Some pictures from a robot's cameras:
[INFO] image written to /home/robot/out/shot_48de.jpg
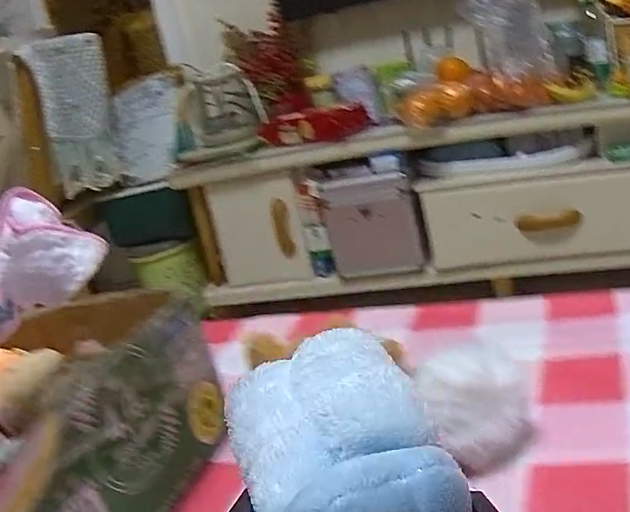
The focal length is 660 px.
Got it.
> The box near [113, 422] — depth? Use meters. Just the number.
0.313
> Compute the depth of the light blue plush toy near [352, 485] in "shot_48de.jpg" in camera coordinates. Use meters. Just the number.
0.109
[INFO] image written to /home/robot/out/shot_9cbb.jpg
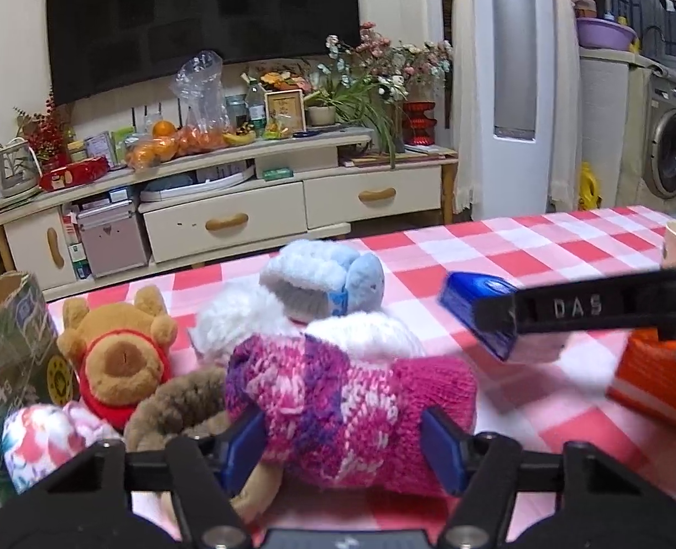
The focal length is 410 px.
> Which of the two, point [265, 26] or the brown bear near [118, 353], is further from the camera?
point [265, 26]
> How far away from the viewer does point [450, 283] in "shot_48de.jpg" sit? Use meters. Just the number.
1.564
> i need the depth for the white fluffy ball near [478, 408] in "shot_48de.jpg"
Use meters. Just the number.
0.325
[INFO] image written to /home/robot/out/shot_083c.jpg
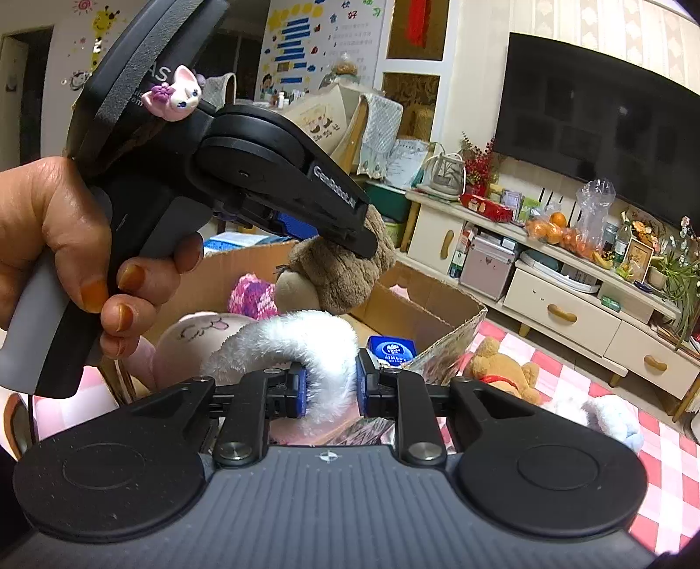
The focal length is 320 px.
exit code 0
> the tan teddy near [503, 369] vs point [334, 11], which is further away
point [334, 11]
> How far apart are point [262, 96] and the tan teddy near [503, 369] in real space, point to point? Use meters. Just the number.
2.880
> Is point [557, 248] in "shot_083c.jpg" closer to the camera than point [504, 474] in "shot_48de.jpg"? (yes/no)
No
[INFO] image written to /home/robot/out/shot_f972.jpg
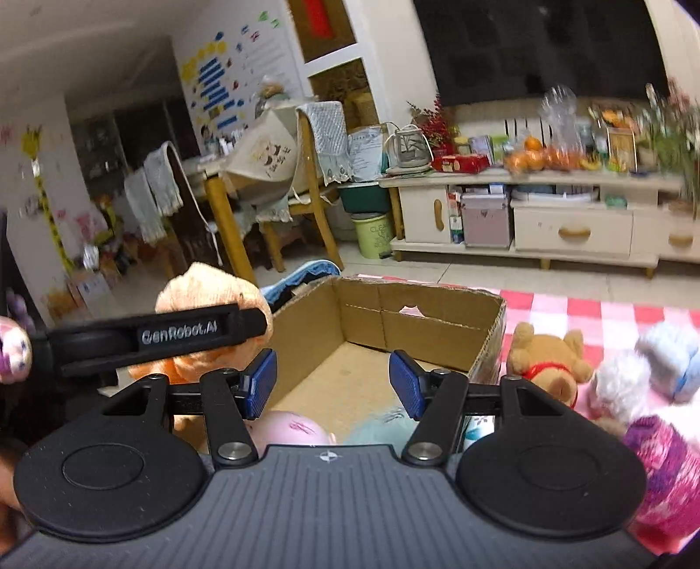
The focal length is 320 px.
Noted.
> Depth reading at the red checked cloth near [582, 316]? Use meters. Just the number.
0.321
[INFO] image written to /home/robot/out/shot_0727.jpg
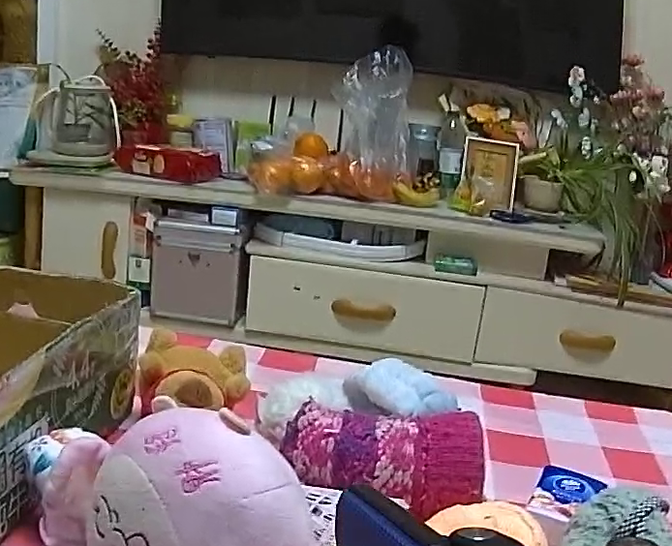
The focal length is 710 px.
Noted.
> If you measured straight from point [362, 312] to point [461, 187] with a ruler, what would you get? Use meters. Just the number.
0.341
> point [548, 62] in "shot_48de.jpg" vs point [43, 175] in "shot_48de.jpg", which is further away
point [43, 175] in "shot_48de.jpg"
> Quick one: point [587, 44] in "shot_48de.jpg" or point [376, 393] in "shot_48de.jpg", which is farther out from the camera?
point [587, 44] in "shot_48de.jpg"
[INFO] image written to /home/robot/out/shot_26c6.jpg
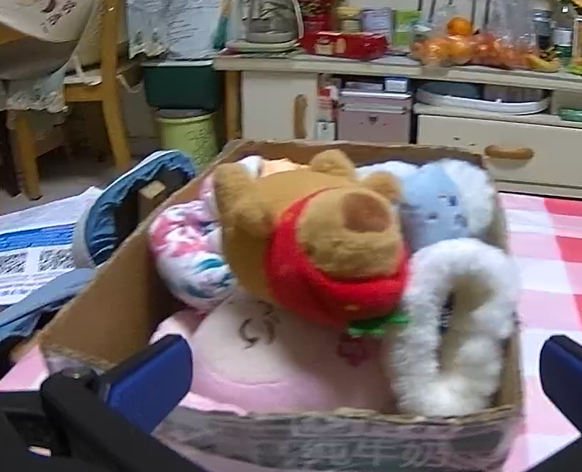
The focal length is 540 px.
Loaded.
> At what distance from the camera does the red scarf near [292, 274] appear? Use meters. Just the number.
0.206
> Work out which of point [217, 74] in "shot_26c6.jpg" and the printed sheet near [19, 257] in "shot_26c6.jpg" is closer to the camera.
printed sheet near [19, 257] in "shot_26c6.jpg"
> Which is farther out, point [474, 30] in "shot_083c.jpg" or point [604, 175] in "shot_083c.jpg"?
point [474, 30] in "shot_083c.jpg"
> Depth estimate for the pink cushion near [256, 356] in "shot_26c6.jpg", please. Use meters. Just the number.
0.232
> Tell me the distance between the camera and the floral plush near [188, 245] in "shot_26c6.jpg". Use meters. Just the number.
0.297
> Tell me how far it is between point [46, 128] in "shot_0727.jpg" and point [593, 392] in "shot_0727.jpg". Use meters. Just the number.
1.382
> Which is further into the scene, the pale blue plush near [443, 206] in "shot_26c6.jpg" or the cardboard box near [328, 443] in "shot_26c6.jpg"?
pale blue plush
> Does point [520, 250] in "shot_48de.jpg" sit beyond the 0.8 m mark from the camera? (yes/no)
Yes
